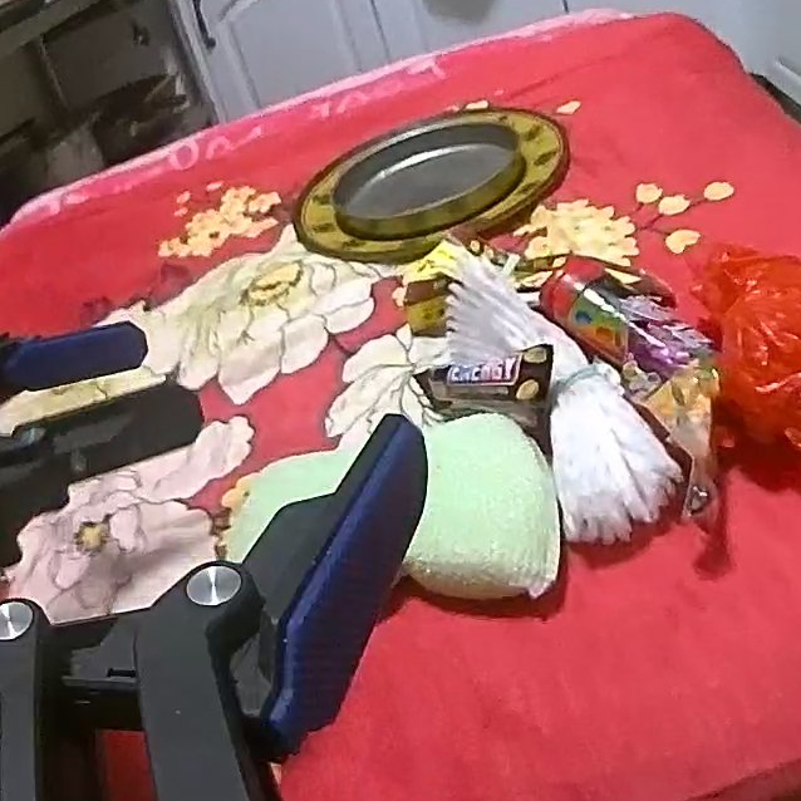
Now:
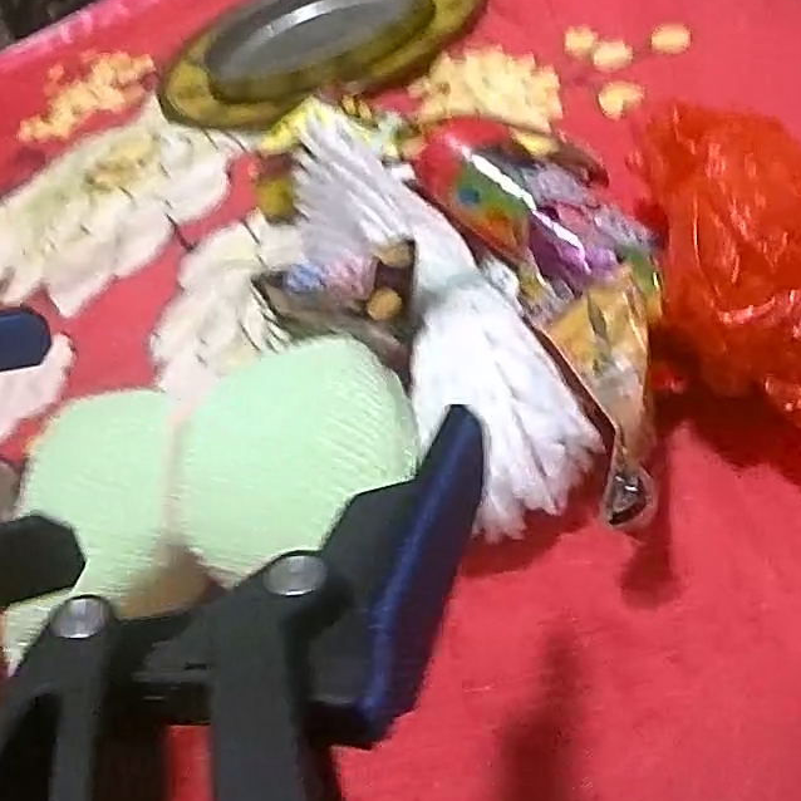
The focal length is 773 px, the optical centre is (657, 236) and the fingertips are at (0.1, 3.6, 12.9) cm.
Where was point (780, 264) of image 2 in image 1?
[792, 355]
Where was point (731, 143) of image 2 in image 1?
[763, 276]
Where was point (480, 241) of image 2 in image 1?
[590, 347]
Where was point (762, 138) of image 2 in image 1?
[785, 272]
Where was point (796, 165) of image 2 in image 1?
out of view
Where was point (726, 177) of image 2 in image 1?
[759, 300]
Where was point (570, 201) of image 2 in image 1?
[654, 318]
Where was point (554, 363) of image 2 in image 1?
[647, 423]
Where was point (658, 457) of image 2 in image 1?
[720, 482]
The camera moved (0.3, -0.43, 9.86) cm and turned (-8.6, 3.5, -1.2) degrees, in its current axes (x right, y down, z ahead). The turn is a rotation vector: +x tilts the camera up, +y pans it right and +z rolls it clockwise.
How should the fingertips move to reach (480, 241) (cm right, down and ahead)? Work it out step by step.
In image 1: (590, 347)
Lens distortion: small
Corrected for the turn = (590, 347) rotated by (8.6, -3.5, 1.2) degrees = (542, 229)
Disparity in x = 542 − 480 = 62 px
Pixels from centre = 542 − 657 = -115 px
Depth = (focal length × move right − pixels from centre × move ahead) ÷ disparity = (773 × 0.3 − (-115) × 9.86) ÷ 62 = (231.9 − (-1133.9)) ÷ 62 = 1365.8 ÷ 62 = 22.0 cm
Right of the camera = (x − centre x) × depth ÷ focal length = (480 − 657) × 22.0 ÷ 773 = -5.0 cm
Down from the camera = (y − centre y) × depth ÷ focal length = (241 − 236) × 22.0 ÷ 773 = 0.1 cm
Offset = (right, down, depth) − fingertips = (-5.0, 0.1, 22.0) − (0.1, 3.6, 12.9) = (-5.1, -3.5, 9.1) cm
Is that point where the fingertips would close? no
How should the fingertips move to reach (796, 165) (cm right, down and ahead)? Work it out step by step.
In image 1: out of view, so can't triangulate
Depth ≈ 20.0 cm
Right of the camera = (x − centre x) × depth ÷ focal length = (796 − 657) × 20.0 ÷ 773 = 3.6 cm
Down from the camera = (y − centre y) × depth ÷ focal length = (165 − 236) × 20.0 ÷ 773 = -1.8 cm
Offset = (right, down, depth) − fingertips = (3.6, -1.8, 20.0) − (0.1, 3.6, 12.9) = (3.5, -5.4, 7.1) cm
Is that point where the fingertips would close? no
